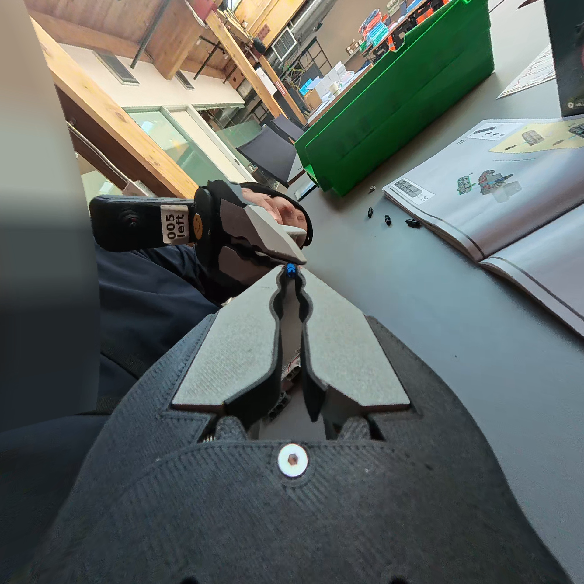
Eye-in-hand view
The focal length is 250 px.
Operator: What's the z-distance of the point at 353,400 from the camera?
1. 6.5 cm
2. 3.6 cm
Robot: 1.
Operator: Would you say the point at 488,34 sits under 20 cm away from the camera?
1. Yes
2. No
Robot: 2.
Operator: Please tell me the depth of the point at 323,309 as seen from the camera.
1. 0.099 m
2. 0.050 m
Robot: 1.
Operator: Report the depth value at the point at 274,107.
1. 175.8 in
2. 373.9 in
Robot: 1.
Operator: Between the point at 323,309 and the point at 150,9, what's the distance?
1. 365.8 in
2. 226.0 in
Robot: 2.
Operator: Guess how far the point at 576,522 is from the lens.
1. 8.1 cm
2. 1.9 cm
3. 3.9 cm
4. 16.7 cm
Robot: 1.
